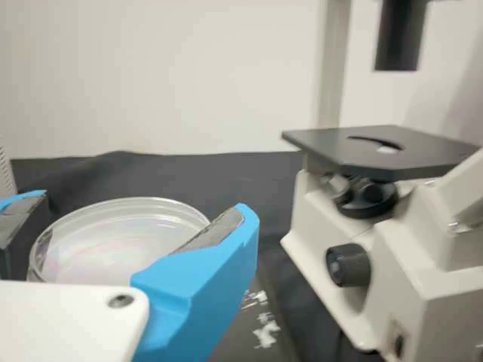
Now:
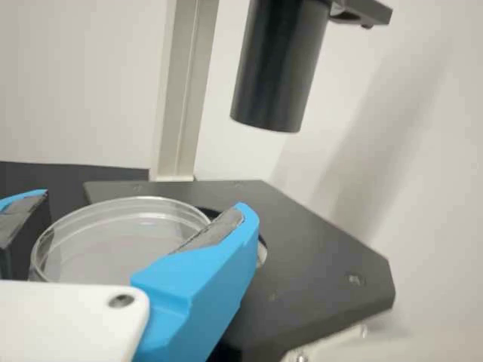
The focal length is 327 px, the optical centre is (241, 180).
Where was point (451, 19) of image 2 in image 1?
out of view
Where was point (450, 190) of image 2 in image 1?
out of view
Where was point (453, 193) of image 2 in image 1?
out of view
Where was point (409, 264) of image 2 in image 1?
out of view
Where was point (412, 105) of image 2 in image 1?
out of view
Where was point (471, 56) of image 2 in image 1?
out of view
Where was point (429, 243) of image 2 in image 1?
out of view
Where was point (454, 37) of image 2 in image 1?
out of view
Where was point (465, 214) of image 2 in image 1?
out of view
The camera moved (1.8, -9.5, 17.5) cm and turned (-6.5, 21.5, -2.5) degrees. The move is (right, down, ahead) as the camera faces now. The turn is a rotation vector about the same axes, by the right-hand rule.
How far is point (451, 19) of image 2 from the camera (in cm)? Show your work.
Match in image 1: out of view, so can't triangulate
Estimated depth ~ 29.5 cm
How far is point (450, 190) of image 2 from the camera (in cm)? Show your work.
Match in image 1: out of view, so can't triangulate
Estimated depth ~ 31.2 cm
